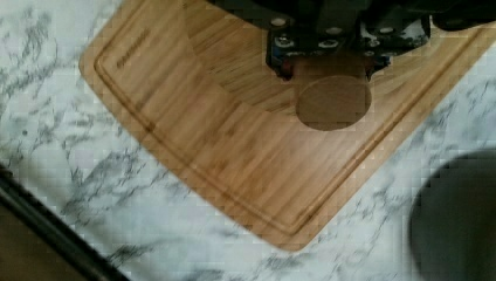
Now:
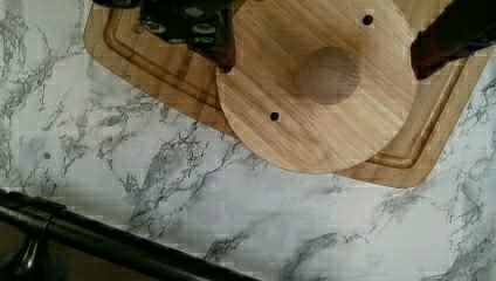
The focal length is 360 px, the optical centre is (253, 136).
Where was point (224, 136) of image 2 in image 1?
[158, 163]
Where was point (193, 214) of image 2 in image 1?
[115, 216]
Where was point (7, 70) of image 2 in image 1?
[22, 62]
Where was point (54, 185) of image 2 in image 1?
[21, 156]
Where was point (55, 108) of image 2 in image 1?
[44, 100]
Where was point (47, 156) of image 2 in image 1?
[25, 133]
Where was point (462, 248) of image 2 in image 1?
out of view
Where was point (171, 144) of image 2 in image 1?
[117, 155]
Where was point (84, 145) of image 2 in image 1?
[54, 135]
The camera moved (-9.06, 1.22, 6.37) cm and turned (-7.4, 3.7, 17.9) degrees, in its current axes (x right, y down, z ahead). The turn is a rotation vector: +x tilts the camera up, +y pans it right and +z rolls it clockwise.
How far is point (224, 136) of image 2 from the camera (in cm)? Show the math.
Same point in image 1: (158, 163)
Lens distortion: small
With the camera's turn undone = (158, 163) rotated by (7.4, -3.7, -17.9) degrees = (140, 149)
Disparity in x = 140 - 224 = -84 px
Pixels from centre = 140 - 253 = -113 px
Depth = (focal length · move right - pixels from centre · move ahead) / disparity = (360 · (-9.06) - (-113) · 6.37) / (-84) = (-3261.6 - (-719.81)) / (-84) = -2541.79 / (-84) = 30.3 cm
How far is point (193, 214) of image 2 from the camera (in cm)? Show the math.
Same point in image 1: (115, 216)
Lens distortion: small
With the camera's turn undone = (115, 216) rotated by (7.4, -3.7, -17.9) degrees = (117, 212)
Disparity in x = 117 - 193 = -76 px
Pixels from centre = 117 - 253 = -136 px
Depth = (focal length · move right - pixels from centre · move ahead) / disparity = (360 · (-9.06) - (-136) · 6.37) / (-76) = (-3261.6 - (-866.32)) / (-76) = -2395.28 / (-76) = 31.5 cm
